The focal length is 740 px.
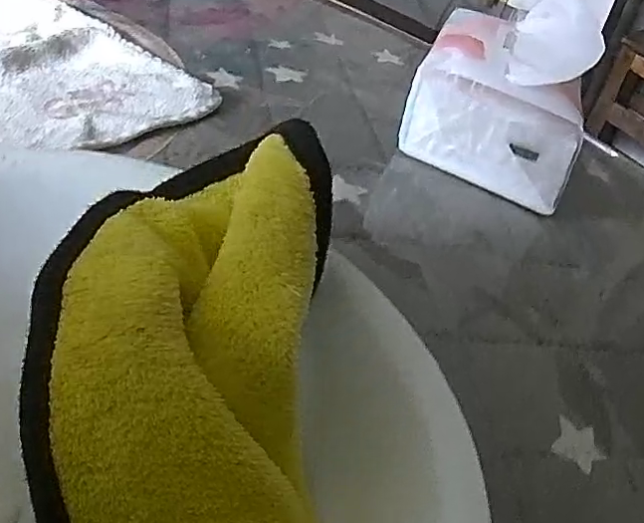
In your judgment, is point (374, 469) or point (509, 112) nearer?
point (374, 469)

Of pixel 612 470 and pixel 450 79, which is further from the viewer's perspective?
pixel 450 79

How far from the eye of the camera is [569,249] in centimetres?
36.0

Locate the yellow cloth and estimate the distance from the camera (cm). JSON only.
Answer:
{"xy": [173, 392], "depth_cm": 13.5}

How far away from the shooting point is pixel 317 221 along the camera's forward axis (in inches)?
6.71

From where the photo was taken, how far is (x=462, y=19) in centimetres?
41.1

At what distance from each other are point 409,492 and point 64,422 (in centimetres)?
8.7

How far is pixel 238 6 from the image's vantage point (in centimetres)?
49.7

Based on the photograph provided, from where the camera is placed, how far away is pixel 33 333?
0.493ft

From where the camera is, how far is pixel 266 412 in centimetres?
14.2

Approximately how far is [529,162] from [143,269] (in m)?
0.26

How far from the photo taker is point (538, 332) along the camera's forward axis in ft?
0.98

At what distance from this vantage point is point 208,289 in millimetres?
151

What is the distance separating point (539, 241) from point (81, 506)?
0.905 feet

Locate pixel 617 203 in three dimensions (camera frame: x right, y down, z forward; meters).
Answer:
(0.176, -0.040, 0.420)

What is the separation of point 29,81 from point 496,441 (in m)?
0.28

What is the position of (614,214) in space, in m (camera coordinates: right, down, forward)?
(0.169, -0.032, 0.407)

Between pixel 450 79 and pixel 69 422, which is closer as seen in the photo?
pixel 69 422
